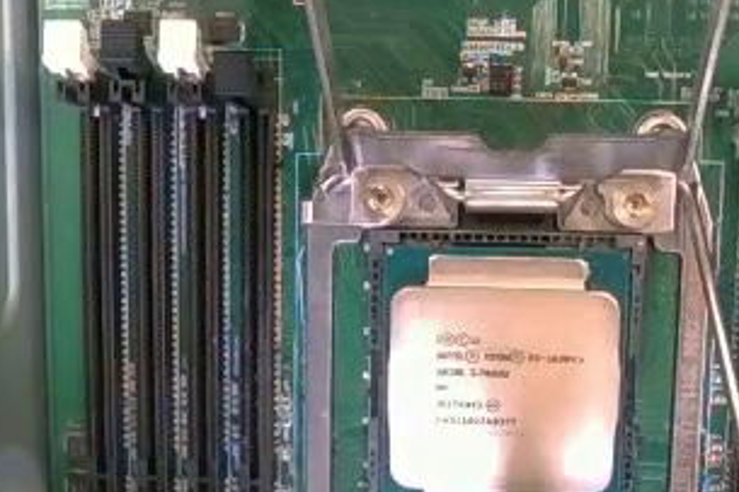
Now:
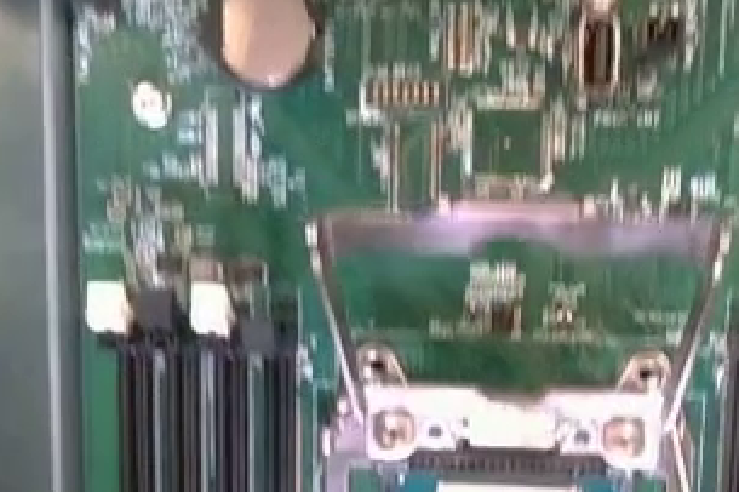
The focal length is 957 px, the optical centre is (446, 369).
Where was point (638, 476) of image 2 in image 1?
[651, 246]
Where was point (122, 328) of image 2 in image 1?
[83, 74]
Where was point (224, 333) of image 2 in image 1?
[194, 75]
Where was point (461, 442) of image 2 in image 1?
[456, 206]
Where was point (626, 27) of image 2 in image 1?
out of view
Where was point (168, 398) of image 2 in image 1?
[135, 163]
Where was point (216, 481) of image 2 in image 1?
[188, 262]
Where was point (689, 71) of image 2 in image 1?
out of view
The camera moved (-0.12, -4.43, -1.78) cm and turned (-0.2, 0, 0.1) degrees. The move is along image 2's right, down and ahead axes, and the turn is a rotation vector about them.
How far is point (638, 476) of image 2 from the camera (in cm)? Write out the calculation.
Match in image 1: (651, 246)
Lens distortion: small
Corrected for the turn = (651, 246) rotated by (0.2, 0, -0.1) degrees = (651, 242)
Parallax in y = 242 - 476 = -234 px
Pixels from centre = 242 - 369 = -127 px
Depth = (focal length * move down - pixels from centre * move ahead) / parallax = (957 * (-4.43) - (-127) * (-1.78)) / (-234) = (-4239.51 - 226.06) / (-234) = -4465.57 / (-234) = 19.1 cm
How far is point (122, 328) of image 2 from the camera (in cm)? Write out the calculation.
Match in image 1: (83, 74)
Lens distortion: small
Corrected for the turn = (83, 74) rotated by (0.2, 0, -0.1) degrees = (82, 71)
Parallax in y = 71 - 328 = -257 px
Pixels from centre = 71 - 369 = -298 px
Depth = (focal length * move down - pixels from centre * move ahead) / parallax = (957 * (-4.43) - (-298) * (-1.78)) / (-257) = (-4239.51 - 530.44) / (-257) = -4769.95 / (-257) = 18.6 cm
